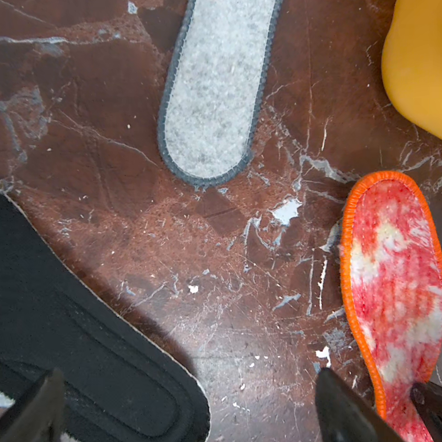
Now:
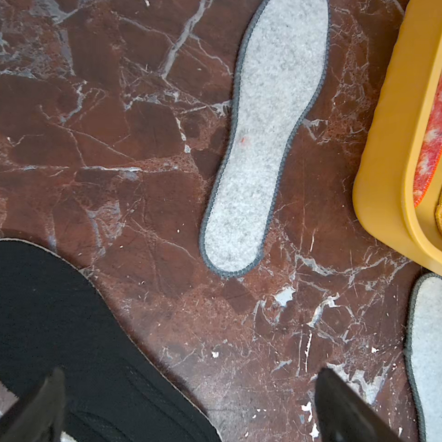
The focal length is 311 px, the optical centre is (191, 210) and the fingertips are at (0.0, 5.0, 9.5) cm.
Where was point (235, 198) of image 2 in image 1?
[205, 74]
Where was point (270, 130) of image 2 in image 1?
out of view
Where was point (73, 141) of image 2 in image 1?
out of view
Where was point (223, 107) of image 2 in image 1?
out of view
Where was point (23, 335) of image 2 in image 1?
out of view
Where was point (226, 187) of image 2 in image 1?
[191, 57]
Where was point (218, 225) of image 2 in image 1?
[182, 113]
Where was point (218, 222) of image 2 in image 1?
[182, 109]
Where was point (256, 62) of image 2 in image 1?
out of view
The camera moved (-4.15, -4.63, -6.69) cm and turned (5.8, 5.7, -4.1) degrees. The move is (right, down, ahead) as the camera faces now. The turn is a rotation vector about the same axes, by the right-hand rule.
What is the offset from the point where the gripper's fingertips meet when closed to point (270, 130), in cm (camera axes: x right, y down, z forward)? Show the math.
Same point in image 1: out of view, so can't triangulate
Estimated depth ≈ 26.7 cm
Right of the camera ≈ 6.7 cm
Down from the camera ≈ -6.4 cm
From the fingertips = (right, down, depth) - fingertips = (6.7, -6.4, 26.7) - (0.0, 5.0, 9.5) = (6.7, -11.4, 17.2) cm
Between the fingers? no
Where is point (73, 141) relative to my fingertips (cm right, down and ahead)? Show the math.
Same point in image 1: out of view, so can't triangulate
Estimated depth ≈ 22.3 cm
Right of the camera ≈ -8.5 cm
Down from the camera ≈ -4.6 cm
From the fingertips = (right, down, depth) - fingertips = (-8.5, -4.6, 22.3) - (0.0, 5.0, 9.5) = (-8.5, -9.6, 12.8) cm
Between the fingers? no
